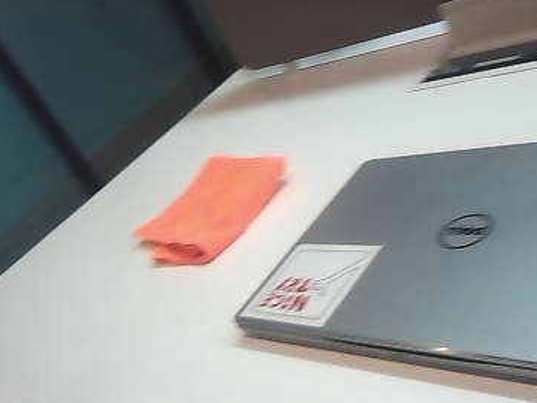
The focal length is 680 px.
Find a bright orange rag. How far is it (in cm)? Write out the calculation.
Position in the image: (214, 211)
Opposite edges: (160, 259), (264, 158)
Size in pixels = sqrt((264 - 160)^2 + (259 - 158)^2) = 145 px
Real size ≈ 16.8 cm
Depth = focal length * real size / size in pixels = 680 * 16.8 / 145 = 78.8 cm
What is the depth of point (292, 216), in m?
0.699
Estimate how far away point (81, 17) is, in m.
3.372
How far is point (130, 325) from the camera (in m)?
0.677
